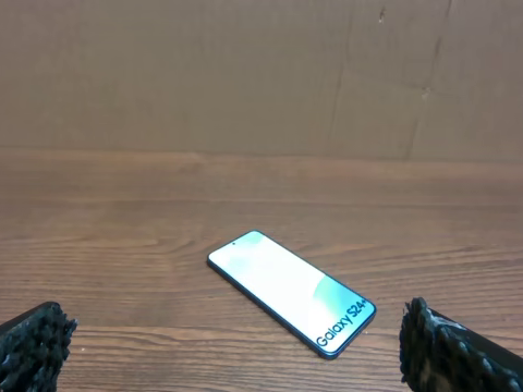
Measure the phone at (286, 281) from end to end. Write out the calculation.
Physical size ≈ 15.4 cm
Endpoints: (235, 240), (354, 336)
Apparent size = sqrt((354 - 235)^2 + (336 - 240)^2) = 153 px
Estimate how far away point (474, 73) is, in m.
0.57
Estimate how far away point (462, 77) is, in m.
0.57
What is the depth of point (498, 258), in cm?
39.5
